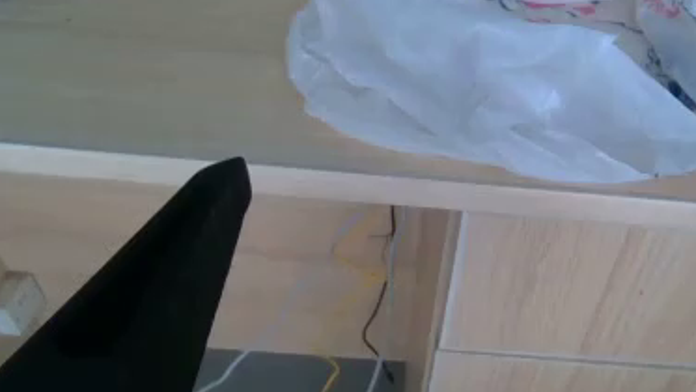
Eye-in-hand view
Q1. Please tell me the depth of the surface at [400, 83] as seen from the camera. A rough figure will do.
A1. 0.32 meters.

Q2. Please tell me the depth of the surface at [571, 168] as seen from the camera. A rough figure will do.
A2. 0.28 meters.

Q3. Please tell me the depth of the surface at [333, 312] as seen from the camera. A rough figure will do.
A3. 1.18 meters.

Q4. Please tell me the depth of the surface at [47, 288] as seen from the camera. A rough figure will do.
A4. 1.25 meters.

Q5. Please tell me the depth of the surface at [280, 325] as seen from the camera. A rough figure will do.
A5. 1.23 meters.

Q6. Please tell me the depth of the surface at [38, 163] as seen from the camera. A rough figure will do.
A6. 0.34 meters.

